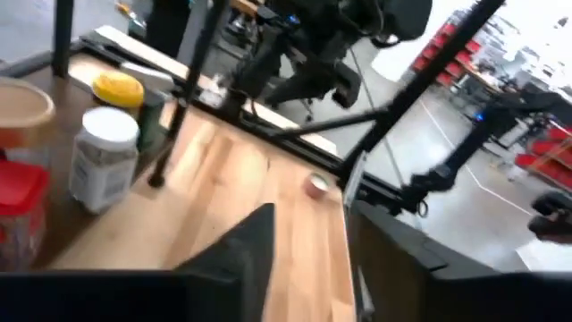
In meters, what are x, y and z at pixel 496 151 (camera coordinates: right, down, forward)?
(3.393, -0.192, 4.662)

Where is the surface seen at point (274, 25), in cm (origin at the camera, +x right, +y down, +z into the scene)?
(-1.8, -19.3, 40.4)

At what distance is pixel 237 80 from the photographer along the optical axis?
2.294ft

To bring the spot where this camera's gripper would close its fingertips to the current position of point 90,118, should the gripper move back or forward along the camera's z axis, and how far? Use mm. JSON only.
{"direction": "forward", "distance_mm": 148}

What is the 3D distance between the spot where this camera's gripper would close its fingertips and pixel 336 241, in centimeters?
56.3

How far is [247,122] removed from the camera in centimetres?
77.8

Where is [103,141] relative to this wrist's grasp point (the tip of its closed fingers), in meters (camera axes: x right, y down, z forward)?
(-0.174, -0.038, 0.145)

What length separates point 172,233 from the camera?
0.462 metres

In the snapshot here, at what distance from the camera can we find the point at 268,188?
661 mm

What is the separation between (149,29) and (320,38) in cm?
239.0

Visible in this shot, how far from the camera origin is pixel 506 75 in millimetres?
4427

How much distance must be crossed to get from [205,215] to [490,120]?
2.612ft

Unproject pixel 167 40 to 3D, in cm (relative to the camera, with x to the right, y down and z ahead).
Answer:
(-93.2, -95.0, 222.7)

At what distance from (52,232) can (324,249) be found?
46.4 centimetres

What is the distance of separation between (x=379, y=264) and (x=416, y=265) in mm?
23

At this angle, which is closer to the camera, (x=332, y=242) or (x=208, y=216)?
(x=208, y=216)

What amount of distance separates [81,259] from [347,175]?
24.84 inches

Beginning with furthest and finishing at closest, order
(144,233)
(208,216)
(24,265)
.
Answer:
(208,216)
(144,233)
(24,265)

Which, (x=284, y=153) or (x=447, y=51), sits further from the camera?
(x=284, y=153)

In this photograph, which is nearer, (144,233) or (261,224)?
(261,224)

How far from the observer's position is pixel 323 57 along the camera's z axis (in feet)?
1.177

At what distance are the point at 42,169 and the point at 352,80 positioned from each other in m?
0.330

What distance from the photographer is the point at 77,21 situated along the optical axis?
212.7 cm

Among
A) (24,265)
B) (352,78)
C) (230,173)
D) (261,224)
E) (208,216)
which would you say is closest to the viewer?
(261,224)

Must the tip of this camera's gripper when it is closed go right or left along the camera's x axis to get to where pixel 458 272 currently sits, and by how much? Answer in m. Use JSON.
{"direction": "right", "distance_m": 0.023}

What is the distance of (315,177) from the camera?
72.8cm

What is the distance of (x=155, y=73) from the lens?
0.673 meters
